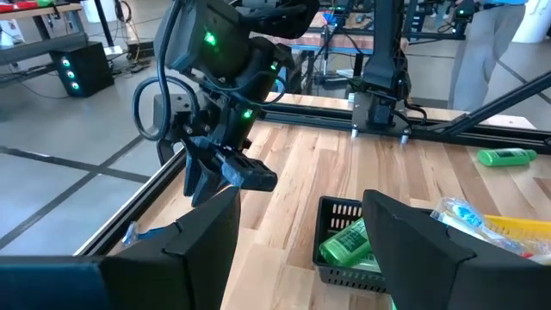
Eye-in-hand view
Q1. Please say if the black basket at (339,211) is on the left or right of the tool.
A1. right

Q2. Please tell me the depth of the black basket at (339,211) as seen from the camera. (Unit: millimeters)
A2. 391 mm

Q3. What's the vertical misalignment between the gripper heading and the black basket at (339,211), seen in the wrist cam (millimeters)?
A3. 149 mm down

